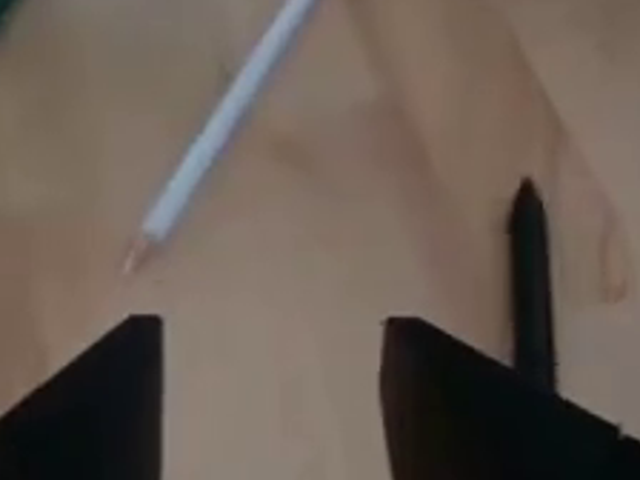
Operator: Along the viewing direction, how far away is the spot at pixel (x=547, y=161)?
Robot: 28.6 cm
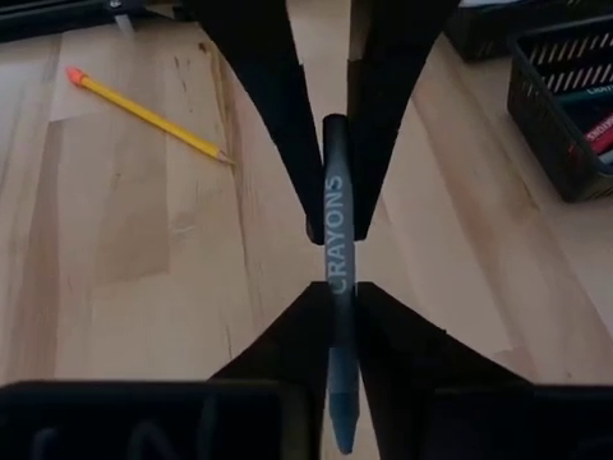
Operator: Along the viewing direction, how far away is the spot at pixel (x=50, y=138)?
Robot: 31.6 cm
